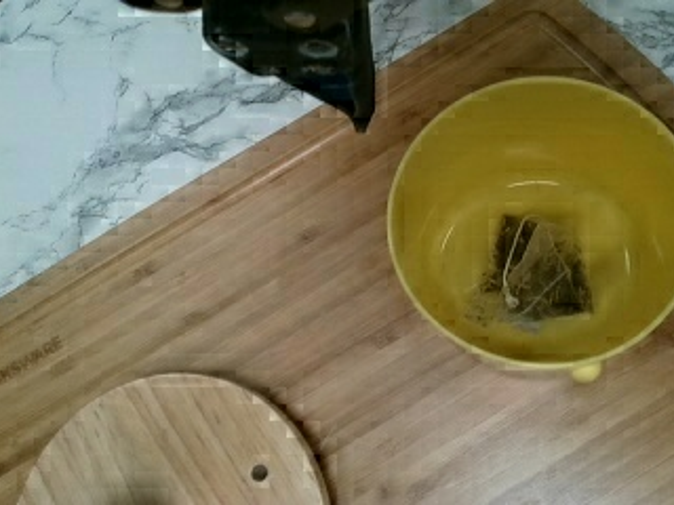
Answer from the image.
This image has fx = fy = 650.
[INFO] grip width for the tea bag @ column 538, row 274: 4.1 cm
